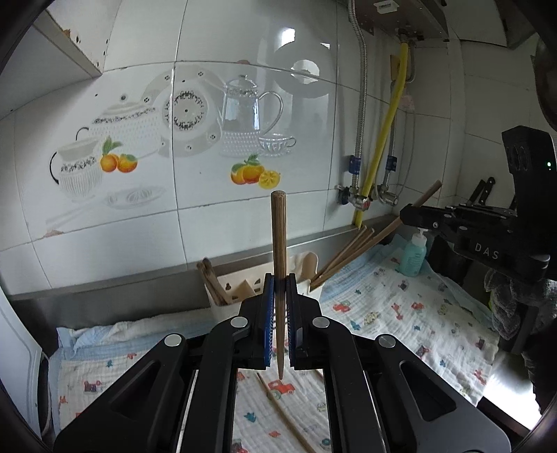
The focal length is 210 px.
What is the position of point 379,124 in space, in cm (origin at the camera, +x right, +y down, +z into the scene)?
(27.0, -27.7, 49.7)

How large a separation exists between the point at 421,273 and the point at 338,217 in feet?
1.075

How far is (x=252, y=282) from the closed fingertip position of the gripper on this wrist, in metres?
0.225

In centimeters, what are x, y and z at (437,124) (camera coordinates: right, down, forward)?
(46.6, -29.8, 45.9)

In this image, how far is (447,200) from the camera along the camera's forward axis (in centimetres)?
57.1

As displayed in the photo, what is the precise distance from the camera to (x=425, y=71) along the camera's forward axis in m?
0.419

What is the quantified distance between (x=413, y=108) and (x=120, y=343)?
3.021 ft

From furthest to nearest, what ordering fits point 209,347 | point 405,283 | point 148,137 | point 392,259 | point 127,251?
point 392,259 > point 405,283 > point 127,251 > point 148,137 > point 209,347

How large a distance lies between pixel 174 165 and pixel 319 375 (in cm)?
41.8

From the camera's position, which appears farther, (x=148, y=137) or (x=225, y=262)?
(x=225, y=262)

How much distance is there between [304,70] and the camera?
0.342 meters

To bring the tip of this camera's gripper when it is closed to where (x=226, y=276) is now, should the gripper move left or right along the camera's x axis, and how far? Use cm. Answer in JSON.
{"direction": "left", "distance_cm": 8.3}

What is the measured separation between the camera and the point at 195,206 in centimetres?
35.1

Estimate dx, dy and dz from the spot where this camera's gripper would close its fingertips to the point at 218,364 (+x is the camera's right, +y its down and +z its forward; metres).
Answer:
(-0.019, 0.007, -0.078)

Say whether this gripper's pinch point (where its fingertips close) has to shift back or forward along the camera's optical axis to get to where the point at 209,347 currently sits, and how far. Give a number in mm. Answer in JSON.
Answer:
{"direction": "back", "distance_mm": 70}

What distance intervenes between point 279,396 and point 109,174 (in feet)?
1.425

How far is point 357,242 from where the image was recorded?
1.034 feet

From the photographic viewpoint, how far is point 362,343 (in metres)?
0.067

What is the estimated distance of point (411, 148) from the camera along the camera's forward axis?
0.565 m

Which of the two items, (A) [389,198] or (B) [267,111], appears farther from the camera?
(A) [389,198]

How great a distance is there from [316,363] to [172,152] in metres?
0.336

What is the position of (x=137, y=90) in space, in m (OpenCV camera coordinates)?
(-0.216, -0.204, 0.221)

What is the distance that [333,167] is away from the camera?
473 millimetres

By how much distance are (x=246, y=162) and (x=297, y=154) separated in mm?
108

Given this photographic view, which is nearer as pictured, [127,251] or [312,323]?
[312,323]

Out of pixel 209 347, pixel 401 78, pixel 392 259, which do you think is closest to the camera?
pixel 209 347

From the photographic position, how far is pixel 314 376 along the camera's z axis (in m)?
0.289
